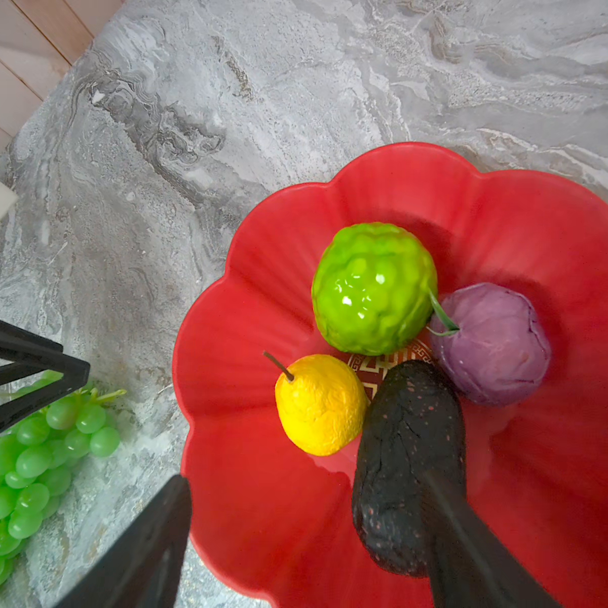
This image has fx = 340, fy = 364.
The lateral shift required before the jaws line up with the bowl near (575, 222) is 13.9 cm to the right.
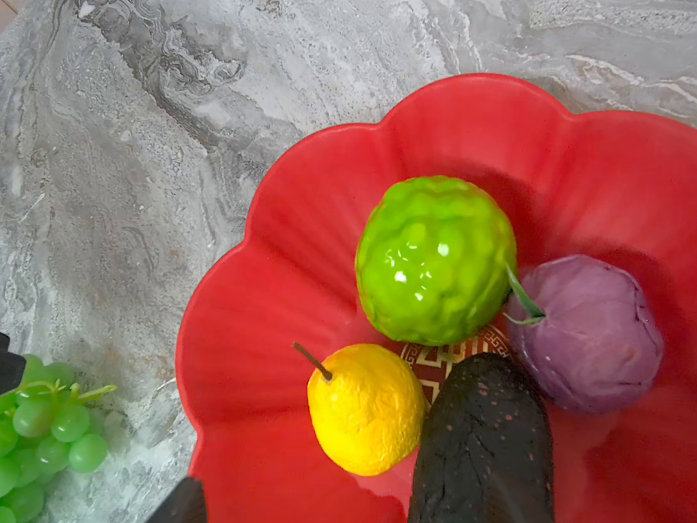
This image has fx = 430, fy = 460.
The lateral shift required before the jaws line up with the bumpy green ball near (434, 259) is 3.7 cm to the right.
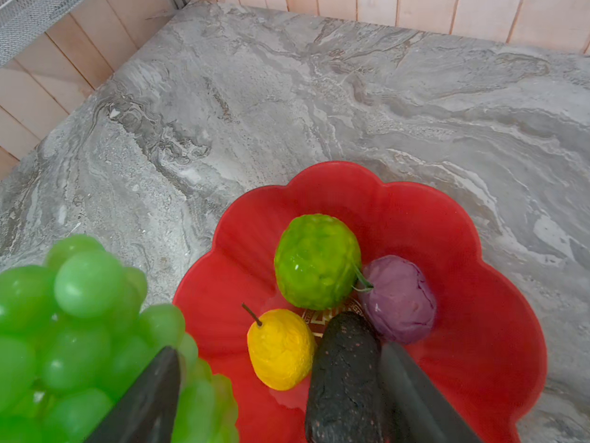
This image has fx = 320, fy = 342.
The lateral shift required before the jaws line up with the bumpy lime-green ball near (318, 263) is 3.3 cm to the right.
